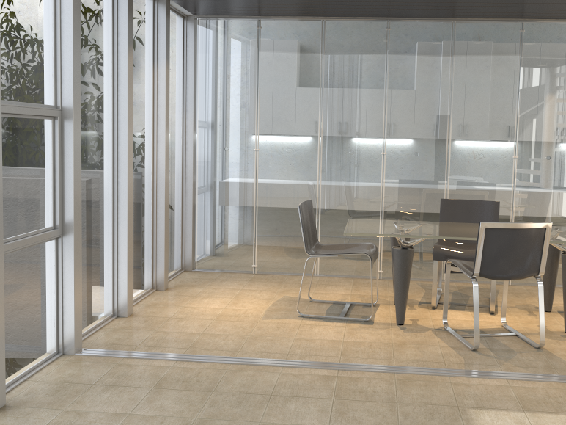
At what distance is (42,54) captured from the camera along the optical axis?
404 cm

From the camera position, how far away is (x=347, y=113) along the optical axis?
6.70 m

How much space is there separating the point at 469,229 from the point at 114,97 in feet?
10.0

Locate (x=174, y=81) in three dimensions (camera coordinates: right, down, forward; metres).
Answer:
(-1.10, -1.32, 6.59)

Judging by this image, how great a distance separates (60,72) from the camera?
165 inches

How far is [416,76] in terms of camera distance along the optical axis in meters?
6.55

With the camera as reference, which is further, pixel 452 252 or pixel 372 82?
pixel 372 82

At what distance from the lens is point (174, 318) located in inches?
209

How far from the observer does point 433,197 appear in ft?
21.9

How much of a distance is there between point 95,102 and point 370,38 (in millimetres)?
3017

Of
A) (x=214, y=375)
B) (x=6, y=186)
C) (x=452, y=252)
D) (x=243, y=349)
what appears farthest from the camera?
(x=452, y=252)

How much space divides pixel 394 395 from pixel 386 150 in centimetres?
337

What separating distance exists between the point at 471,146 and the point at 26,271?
444 centimetres

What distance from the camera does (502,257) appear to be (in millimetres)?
4480

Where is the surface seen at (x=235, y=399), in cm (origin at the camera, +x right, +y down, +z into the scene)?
(-26, 104, 369)

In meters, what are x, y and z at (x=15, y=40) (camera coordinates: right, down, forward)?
(-1.51, -0.97, 3.73)

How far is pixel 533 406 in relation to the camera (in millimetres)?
3614

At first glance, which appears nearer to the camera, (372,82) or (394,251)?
(394,251)

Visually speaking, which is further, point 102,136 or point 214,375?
point 102,136

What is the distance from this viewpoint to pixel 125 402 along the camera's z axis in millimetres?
3648

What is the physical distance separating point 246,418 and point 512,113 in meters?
4.41

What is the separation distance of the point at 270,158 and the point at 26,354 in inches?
136

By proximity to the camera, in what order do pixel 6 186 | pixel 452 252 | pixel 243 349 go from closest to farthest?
pixel 6 186, pixel 243 349, pixel 452 252
